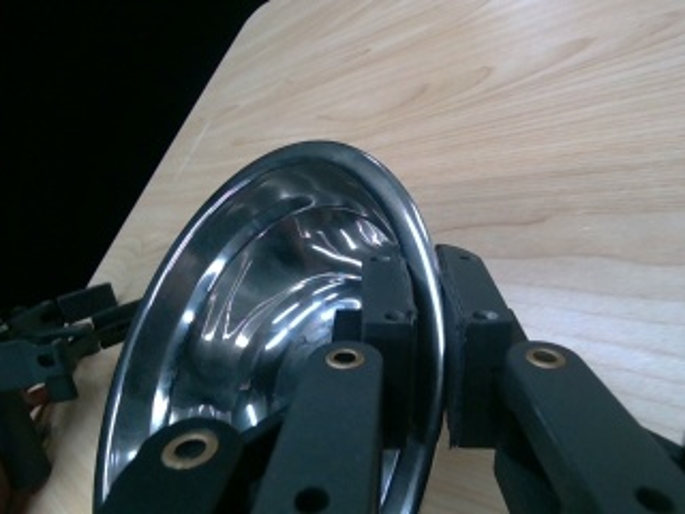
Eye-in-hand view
[request] How far does the camera sit from the steel bowl @ (281,330)?
[reply] Approx. 0.185 metres.
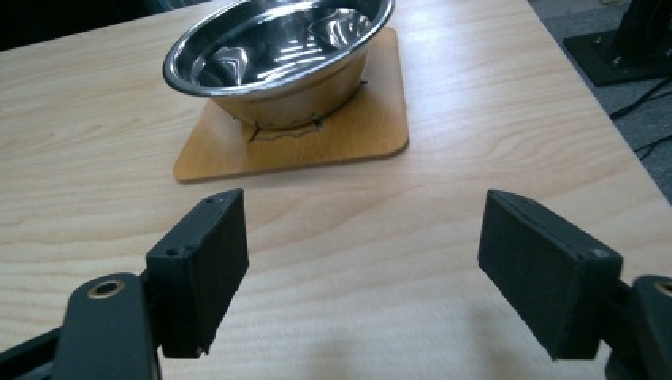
[request] How far does the camera sit from the shiny steel bowl @ (278,41)?
[reply] Approx. 0.245 metres.
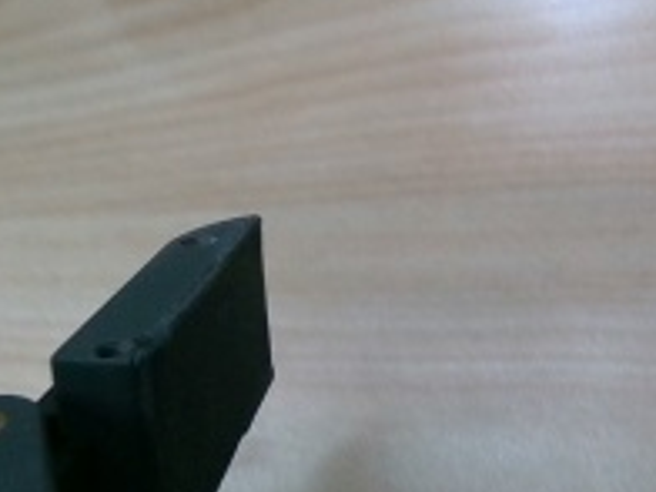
[request] How far does the camera sit from the surface at (68,75)?
[reply] Approx. 0.192 metres.
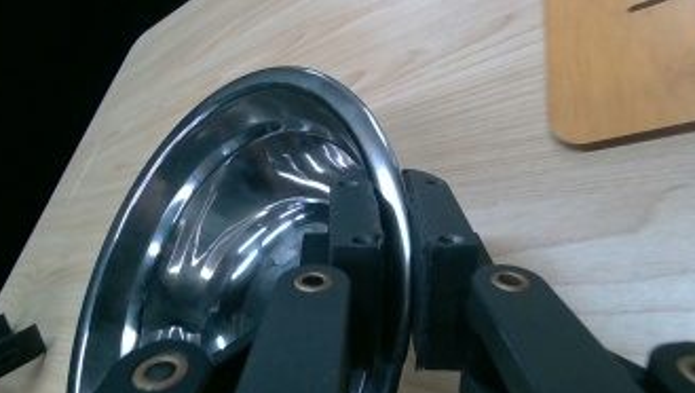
[request] How far does the camera sit from the wooden table @ (535,191)?
[reply] Approx. 0.157 metres.
